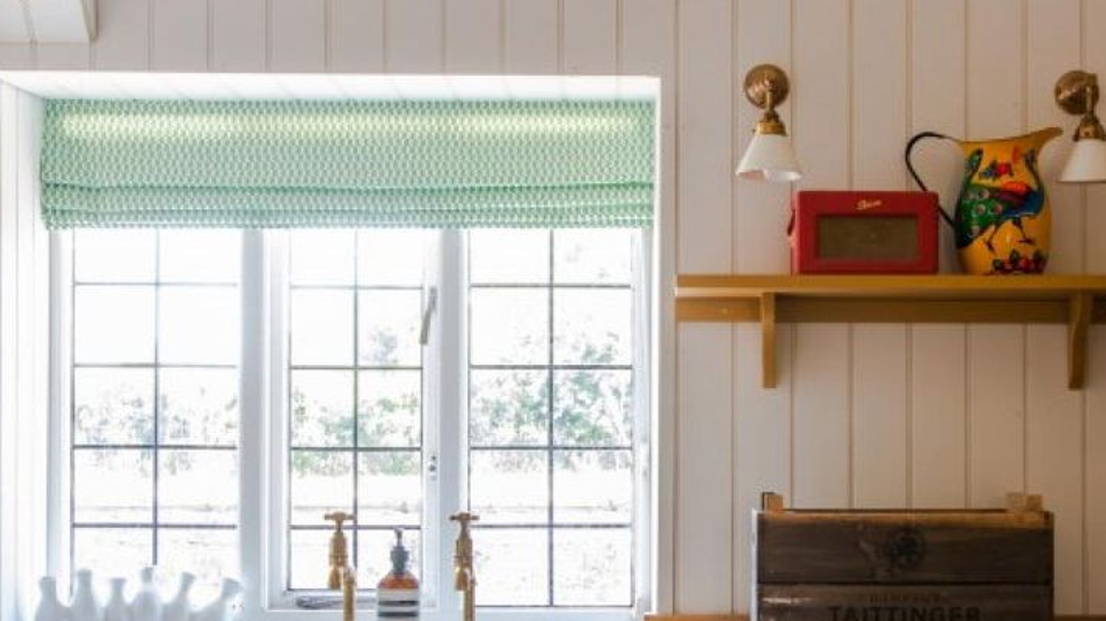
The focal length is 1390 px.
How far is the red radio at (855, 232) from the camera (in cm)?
248.8
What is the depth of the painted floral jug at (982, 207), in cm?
251.8
